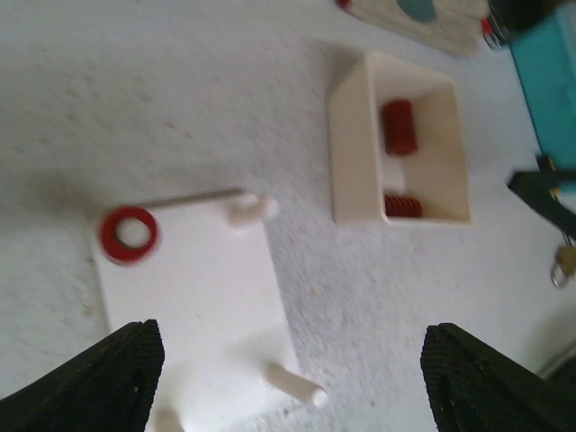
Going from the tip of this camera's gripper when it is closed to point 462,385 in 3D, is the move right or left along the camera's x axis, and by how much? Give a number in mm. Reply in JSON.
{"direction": "right", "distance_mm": 36}

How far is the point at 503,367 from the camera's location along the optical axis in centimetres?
6.5

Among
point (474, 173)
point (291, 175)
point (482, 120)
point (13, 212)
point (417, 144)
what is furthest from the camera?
point (482, 120)

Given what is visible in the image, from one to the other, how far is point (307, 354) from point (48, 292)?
0.193 meters

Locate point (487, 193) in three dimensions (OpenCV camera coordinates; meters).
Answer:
(0.249, -0.034, 0.448)

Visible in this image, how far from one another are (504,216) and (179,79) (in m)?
0.423

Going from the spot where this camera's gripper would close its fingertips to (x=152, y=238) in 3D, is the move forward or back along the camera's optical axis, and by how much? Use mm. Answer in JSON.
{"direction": "forward", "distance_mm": 92}

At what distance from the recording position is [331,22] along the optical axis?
37.2cm

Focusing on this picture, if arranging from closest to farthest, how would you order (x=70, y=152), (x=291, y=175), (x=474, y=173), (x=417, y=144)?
(x=70, y=152) → (x=291, y=175) → (x=417, y=144) → (x=474, y=173)

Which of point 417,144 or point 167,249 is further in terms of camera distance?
point 417,144

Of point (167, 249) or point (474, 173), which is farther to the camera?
point (474, 173)

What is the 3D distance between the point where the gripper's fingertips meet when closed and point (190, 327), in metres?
0.166

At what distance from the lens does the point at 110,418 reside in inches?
2.99

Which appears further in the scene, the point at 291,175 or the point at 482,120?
the point at 482,120

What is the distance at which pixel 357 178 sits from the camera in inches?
11.41

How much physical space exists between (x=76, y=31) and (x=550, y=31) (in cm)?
58.3

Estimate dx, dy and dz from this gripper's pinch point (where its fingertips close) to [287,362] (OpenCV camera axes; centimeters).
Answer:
(-0.5, 7.5, 17.2)

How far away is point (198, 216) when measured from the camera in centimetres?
25.7

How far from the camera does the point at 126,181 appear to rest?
0.248m

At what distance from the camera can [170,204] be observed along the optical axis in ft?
0.854

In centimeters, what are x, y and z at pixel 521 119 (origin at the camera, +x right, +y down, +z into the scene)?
(34.2, -15.2, 52.1)

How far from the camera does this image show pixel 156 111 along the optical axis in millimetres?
270

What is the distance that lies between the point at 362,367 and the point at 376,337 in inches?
1.23

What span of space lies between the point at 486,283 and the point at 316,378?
0.829 feet

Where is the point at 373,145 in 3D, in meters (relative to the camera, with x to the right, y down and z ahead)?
(0.062, -0.058, 0.271)

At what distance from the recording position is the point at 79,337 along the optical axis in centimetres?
21.9

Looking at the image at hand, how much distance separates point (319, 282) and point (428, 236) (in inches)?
5.93
